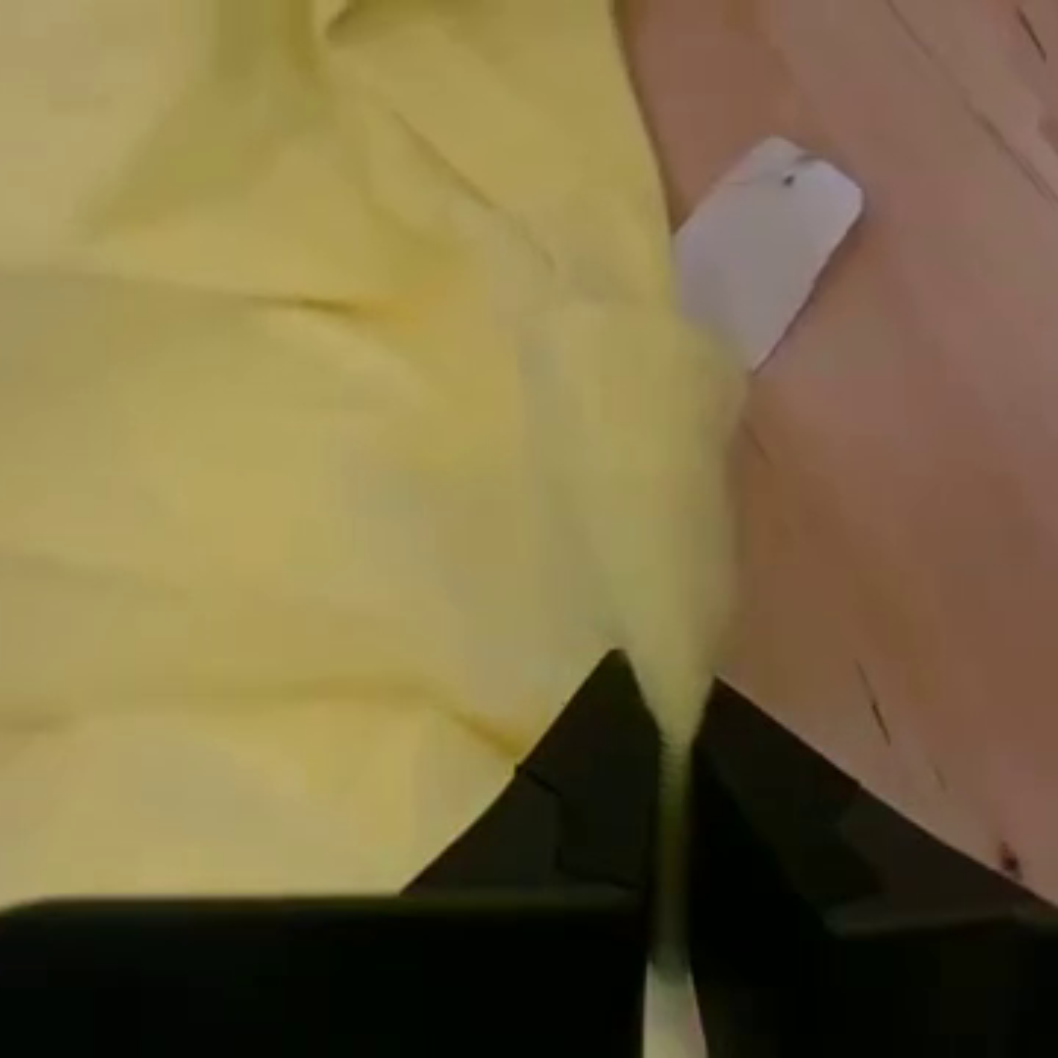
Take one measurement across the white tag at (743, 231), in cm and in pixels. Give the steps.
Real size ≈ 3.4 cm
Edge pixels: (702, 200), (815, 285)
Size in pixels = √((815 − 702)² + (285 − 200)²) = 141 px
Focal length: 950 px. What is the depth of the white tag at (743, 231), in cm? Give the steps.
Distance from the camera = focal length × real size ÷ size in pixels = 950 × 3.4 ÷ 141 = 22.9 cm
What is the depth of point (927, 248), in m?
0.20
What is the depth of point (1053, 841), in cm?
19.9
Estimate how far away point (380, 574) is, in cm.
20.0
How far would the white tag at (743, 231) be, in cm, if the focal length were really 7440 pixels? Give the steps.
Distance from the camera = focal length × real size ÷ size in pixels = 7440 × 3.4 ÷ 141 = 179.4 cm
